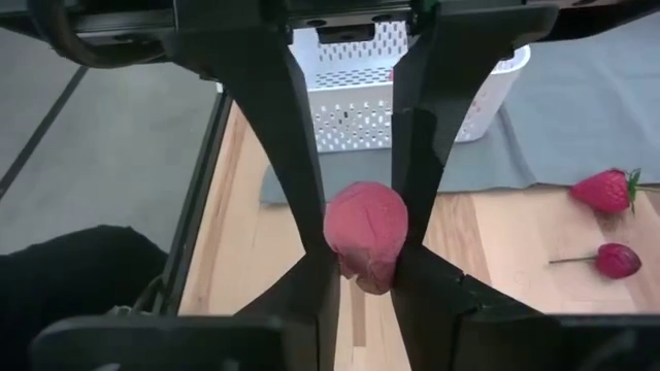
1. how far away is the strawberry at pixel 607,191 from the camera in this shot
Approx. 240mm
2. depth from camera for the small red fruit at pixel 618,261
Approx. 219mm
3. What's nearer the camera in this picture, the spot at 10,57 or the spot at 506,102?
The spot at 506,102
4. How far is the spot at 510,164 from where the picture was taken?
Approx. 277mm
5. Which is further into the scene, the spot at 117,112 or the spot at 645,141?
The spot at 117,112
